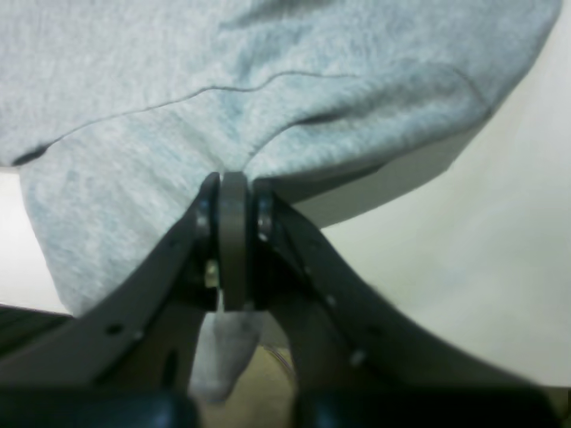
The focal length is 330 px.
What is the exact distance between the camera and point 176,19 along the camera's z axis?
15.5 centimetres

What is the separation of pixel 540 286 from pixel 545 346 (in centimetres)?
2.7

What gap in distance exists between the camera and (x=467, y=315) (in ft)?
0.515

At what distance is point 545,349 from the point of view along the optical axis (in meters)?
0.152

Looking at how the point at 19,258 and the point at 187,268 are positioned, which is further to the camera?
the point at 19,258

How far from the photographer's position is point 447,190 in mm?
156

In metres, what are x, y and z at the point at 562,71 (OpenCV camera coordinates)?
(0.116, -0.060, 0.143)

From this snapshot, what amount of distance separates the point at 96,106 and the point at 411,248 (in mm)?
175

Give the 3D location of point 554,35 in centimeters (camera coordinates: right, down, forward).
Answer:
(11.2, -7.5, 14.3)

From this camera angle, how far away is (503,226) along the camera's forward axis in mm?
153

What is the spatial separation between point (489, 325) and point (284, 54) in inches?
6.10

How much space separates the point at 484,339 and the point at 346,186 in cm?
9.5

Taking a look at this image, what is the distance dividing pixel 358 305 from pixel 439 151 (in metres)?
0.115

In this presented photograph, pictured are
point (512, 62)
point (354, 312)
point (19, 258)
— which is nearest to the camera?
point (354, 312)

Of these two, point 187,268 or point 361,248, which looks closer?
point 187,268

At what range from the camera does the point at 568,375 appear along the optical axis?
5.97 inches

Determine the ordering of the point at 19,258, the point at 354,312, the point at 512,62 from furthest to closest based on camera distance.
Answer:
1. the point at 19,258
2. the point at 512,62
3. the point at 354,312

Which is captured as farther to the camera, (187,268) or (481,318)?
(481,318)

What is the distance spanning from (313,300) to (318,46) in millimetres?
120

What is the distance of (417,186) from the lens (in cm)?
15.7

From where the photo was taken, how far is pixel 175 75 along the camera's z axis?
0.153 m

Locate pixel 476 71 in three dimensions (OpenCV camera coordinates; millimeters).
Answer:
(76, -57, 135)

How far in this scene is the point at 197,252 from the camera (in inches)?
3.38
